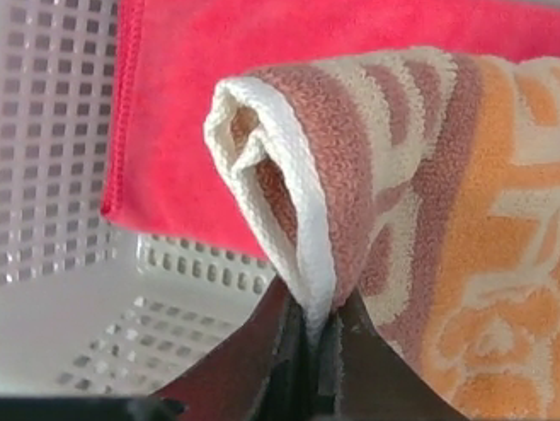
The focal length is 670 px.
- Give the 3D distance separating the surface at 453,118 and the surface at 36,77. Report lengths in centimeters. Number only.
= 23
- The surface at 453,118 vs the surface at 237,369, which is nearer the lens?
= surface at 237,369
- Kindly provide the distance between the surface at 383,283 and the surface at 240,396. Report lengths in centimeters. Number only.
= 8
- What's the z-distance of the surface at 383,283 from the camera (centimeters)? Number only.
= 15
